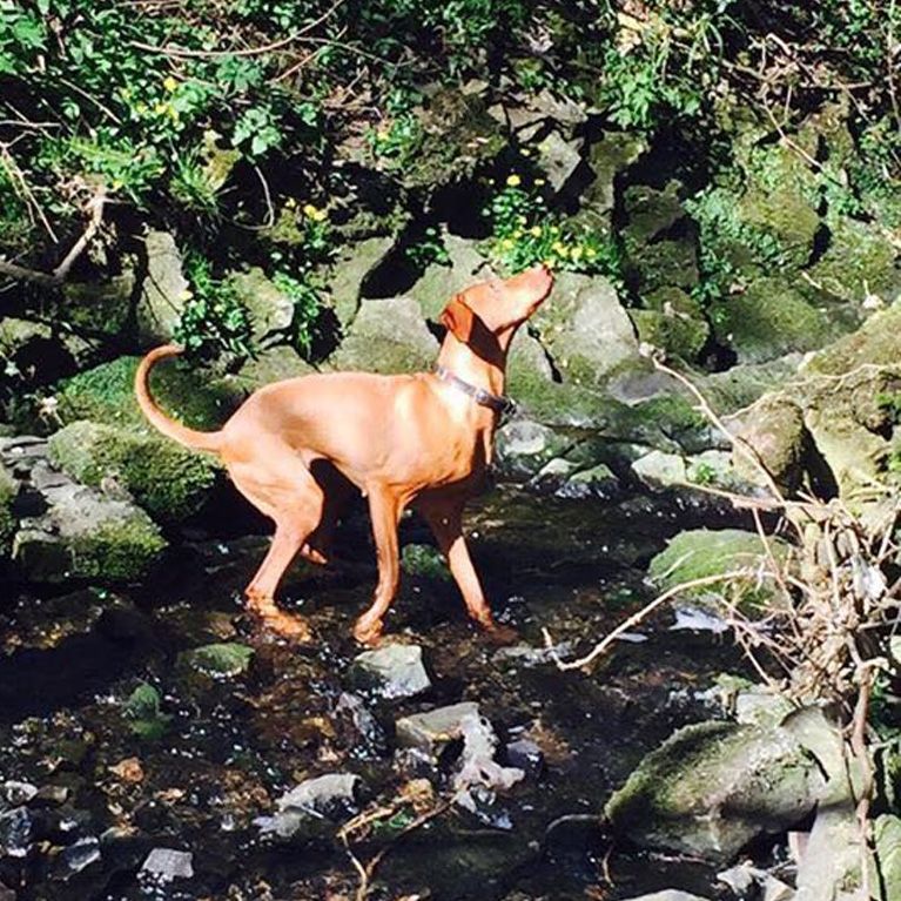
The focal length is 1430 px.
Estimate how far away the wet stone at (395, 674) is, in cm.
539.5
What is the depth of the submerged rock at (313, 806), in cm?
457.4
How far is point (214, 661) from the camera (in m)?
5.539
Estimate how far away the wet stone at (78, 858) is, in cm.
419.5
